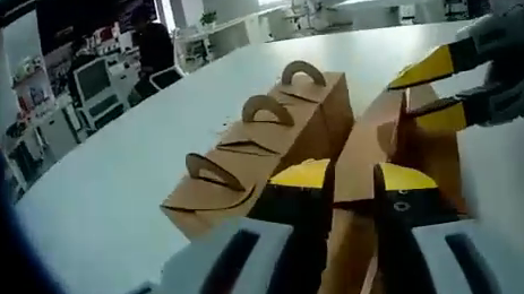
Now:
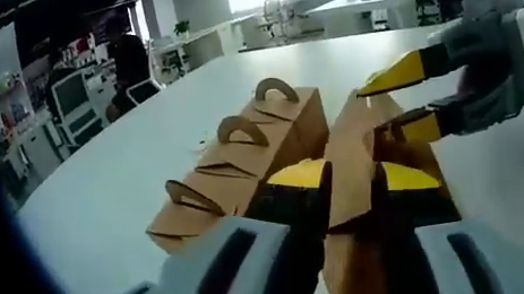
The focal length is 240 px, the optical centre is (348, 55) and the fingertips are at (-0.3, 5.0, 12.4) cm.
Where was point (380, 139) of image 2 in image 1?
[407, 127]
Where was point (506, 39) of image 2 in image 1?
out of view
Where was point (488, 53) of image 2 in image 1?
[514, 47]
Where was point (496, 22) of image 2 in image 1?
[522, 16]
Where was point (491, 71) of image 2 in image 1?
[517, 65]
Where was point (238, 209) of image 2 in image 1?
[255, 189]
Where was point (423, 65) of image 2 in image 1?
[452, 59]
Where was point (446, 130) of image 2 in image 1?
[471, 120]
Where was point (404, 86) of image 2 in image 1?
[434, 79]
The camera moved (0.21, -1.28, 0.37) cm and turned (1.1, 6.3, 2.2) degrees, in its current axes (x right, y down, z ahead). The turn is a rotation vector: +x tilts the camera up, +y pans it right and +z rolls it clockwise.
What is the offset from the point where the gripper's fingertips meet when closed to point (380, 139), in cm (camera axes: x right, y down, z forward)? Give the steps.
In image 1: (407, 127)
Lens distortion: too large to triangulate
Depth by eye ≈ 15.6 cm
Right of the camera ≈ 2.2 cm
Down from the camera ≈ 5.8 cm
From the fingertips = (right, down, depth) - fingertips = (2.2, 5.8, 15.6) - (-0.3, 5.0, 12.4) = (2.5, 0.8, 3.2) cm
Would the fingertips close on that exact spot? no
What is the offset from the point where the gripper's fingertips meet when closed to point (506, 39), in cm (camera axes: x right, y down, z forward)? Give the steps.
In image 1: out of view, so can't triangulate
Depth by eye ≈ 16.2 cm
Right of the camera ≈ 12.7 cm
Down from the camera ≈ -1.3 cm
From the fingertips = (right, down, depth) - fingertips = (12.7, -1.3, 16.2) - (-0.3, 5.0, 12.4) = (13.0, -6.3, 3.8) cm
Would the fingertips close on that exact spot? no
